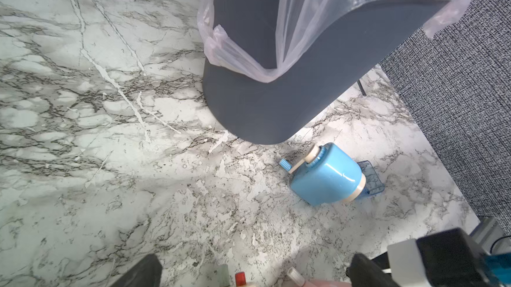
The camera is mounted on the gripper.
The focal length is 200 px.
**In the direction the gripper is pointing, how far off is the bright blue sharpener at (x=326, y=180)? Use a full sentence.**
In the gripper's forward direction, the gap from the tips to the bright blue sharpener at (x=326, y=180) measures 6 in.

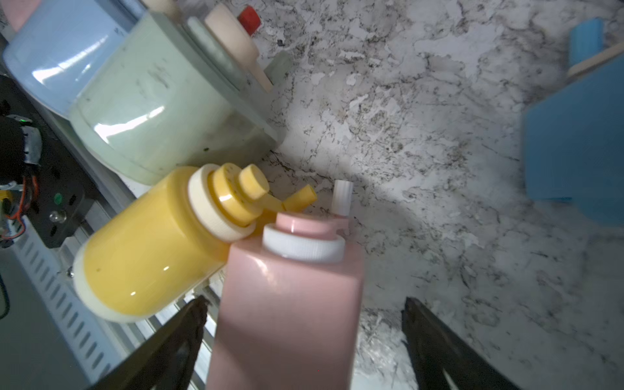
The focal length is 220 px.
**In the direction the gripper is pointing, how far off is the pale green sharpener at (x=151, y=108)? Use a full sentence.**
In the gripper's forward direction, the gap from the tips to the pale green sharpener at (x=151, y=108) measures 1 in.

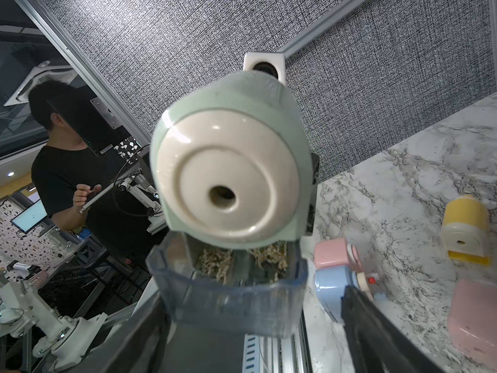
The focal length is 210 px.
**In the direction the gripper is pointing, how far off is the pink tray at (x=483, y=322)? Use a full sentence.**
In the gripper's forward direction, the gap from the tips to the pink tray at (x=483, y=322) measures 3 in.

